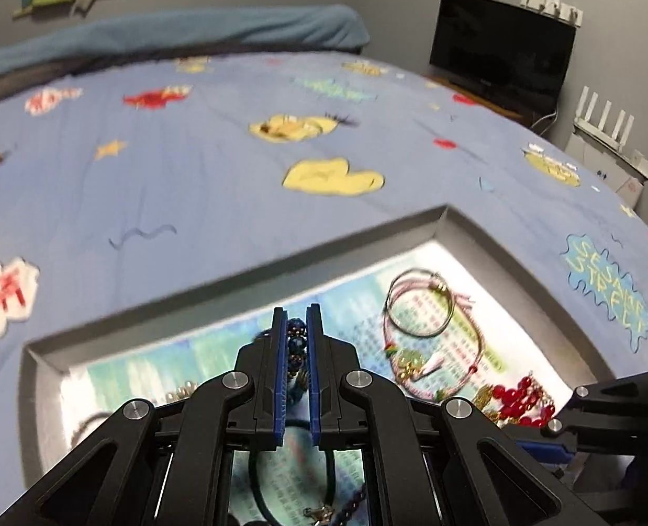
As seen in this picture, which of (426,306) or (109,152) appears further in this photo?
(109,152)

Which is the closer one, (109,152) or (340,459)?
(340,459)

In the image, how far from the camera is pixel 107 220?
22.5 cm

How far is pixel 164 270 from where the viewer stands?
200mm

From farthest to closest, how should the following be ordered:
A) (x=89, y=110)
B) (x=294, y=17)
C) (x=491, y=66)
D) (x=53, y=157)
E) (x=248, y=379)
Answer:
(x=491, y=66) > (x=294, y=17) > (x=89, y=110) > (x=53, y=157) > (x=248, y=379)

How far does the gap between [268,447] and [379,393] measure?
0.03 m

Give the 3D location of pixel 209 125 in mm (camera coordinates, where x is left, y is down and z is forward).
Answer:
(151, -183, 382)

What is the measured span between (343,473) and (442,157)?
1.261ft

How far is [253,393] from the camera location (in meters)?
0.08

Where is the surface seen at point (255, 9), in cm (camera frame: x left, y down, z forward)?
(21.1, -82.9, 80.0)

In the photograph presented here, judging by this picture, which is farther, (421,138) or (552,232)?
(421,138)

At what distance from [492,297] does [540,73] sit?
135.7 centimetres

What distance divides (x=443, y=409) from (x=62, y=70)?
3.331ft

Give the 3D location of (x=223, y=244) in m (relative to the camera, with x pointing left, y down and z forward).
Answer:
(0.072, -0.013, 0.225)

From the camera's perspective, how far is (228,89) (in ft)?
1.68

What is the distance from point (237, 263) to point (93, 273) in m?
0.11

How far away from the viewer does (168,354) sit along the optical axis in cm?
15.8

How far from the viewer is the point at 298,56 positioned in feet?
2.72

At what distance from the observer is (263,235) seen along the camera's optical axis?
23.8 centimetres

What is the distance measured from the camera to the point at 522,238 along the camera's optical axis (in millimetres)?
284

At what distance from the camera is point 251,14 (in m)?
0.79

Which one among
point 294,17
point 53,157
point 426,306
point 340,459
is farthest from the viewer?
point 294,17

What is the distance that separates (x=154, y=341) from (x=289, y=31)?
1.03m
